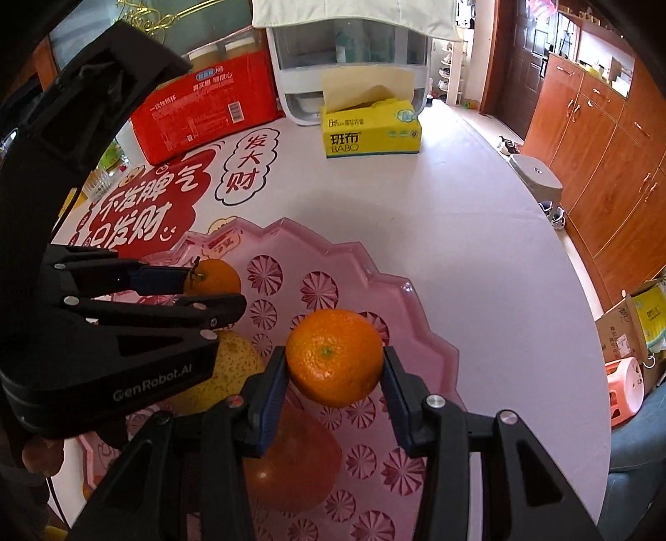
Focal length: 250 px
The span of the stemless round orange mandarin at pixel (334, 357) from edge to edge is 41 mm.
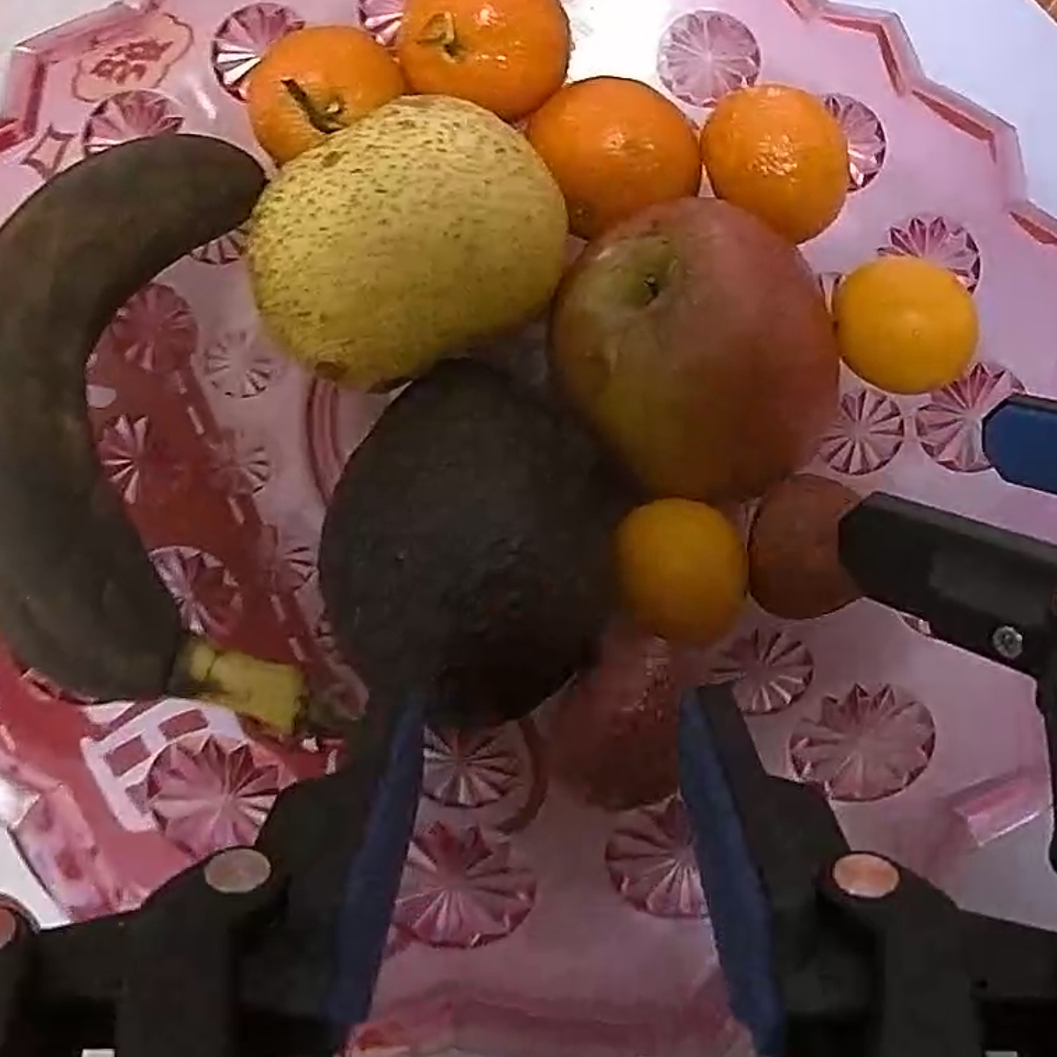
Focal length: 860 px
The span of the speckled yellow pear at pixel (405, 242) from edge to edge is 68 mm.
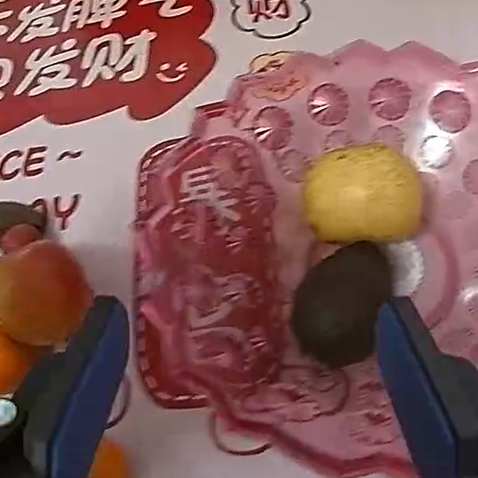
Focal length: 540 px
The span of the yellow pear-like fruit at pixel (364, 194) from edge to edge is 72 mm.
